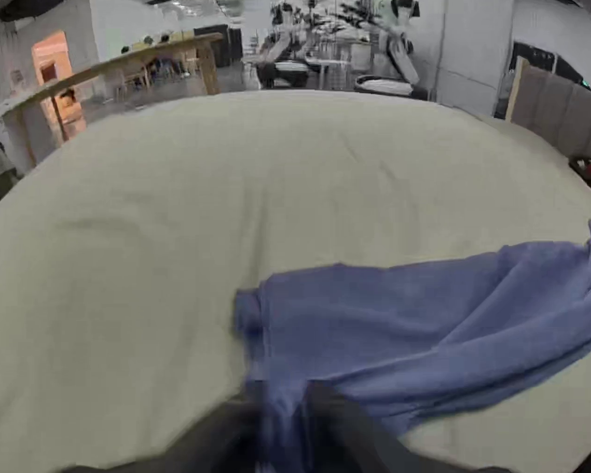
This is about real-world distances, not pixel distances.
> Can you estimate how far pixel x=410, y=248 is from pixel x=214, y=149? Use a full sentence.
Pixel x=410, y=248 lies at a distance from pixel x=214, y=149 of about 14.4 in.
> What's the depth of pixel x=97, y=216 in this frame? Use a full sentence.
Along the camera's viewing axis, pixel x=97, y=216 is 11.6 in out.
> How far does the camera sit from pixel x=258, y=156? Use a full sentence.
From where the picture was taken, pixel x=258, y=156 is about 16.1 in away.
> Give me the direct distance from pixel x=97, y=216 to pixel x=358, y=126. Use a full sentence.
From pixel x=97, y=216 to pixel x=358, y=126 it is 21.1 in.
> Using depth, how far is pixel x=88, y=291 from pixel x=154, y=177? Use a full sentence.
Measured in 3D, the distance from pixel x=88, y=291 to pixel x=154, y=177 is 9.0 in.
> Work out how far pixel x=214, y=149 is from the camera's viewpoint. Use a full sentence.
The camera sees pixel x=214, y=149 at a depth of 17.5 in.
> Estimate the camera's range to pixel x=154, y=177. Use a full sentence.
The image puts pixel x=154, y=177 at a depth of 14.7 in.
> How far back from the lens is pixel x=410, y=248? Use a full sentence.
From the look of it, pixel x=410, y=248 is 9.7 in from the camera.
